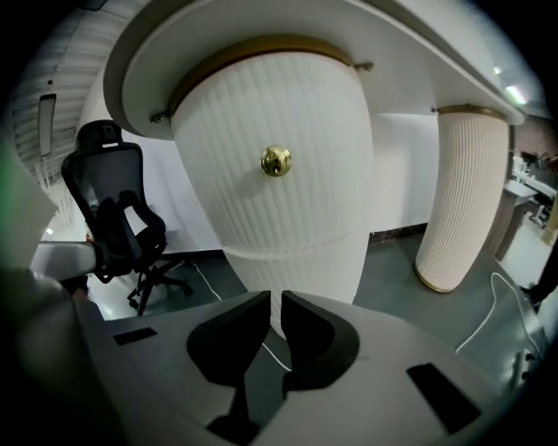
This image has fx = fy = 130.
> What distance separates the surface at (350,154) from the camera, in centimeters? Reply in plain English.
The surface at (350,154) appears at a camera distance of 12.2 cm.
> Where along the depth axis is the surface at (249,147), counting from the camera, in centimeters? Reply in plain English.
From the lens, the surface at (249,147) is about 10.8 cm away.
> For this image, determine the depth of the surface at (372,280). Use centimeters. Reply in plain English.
The estimated depth of the surface at (372,280) from the camera is 52.0 cm.
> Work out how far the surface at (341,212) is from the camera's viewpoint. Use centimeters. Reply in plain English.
In this image, the depth of the surface at (341,212) is roughly 14.8 cm.
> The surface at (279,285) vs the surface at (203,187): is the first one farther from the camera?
Yes.
